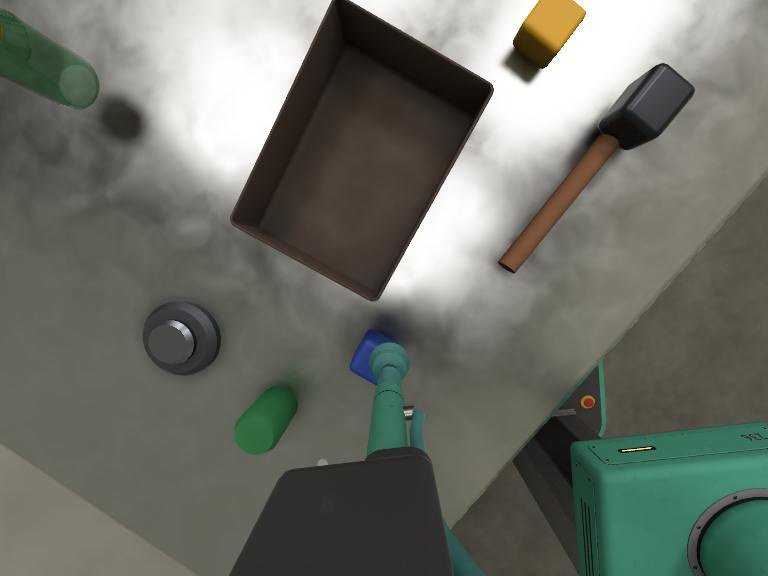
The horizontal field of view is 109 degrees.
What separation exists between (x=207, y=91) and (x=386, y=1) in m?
0.214

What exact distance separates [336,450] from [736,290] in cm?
178.0

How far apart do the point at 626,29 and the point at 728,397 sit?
176.4cm

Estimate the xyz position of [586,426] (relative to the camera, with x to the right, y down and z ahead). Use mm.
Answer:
(659, 451, 904)

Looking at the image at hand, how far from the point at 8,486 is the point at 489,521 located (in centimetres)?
188.7

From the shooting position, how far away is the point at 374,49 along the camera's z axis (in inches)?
10.83

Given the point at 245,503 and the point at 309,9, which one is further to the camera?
the point at 245,503

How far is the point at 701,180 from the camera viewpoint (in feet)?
0.987

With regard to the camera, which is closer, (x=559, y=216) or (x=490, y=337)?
(x=559, y=216)

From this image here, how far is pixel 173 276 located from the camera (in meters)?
0.329

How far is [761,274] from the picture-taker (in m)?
1.173

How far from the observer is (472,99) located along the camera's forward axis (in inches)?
10.59

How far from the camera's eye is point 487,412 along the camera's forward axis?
337 millimetres

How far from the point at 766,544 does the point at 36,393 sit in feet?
2.988

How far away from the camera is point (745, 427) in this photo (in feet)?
1.406

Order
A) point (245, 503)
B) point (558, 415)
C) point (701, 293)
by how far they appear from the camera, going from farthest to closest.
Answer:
point (701, 293) > point (558, 415) > point (245, 503)

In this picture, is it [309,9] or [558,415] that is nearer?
[309,9]

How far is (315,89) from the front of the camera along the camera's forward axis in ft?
0.914

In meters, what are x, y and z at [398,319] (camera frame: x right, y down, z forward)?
(0.017, 0.037, 0.327)

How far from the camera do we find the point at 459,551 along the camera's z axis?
0.074 meters

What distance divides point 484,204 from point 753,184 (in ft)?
0.945

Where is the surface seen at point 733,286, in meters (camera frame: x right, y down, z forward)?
(1.486, -0.006, 1.182)

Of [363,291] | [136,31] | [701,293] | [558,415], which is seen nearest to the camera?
[363,291]
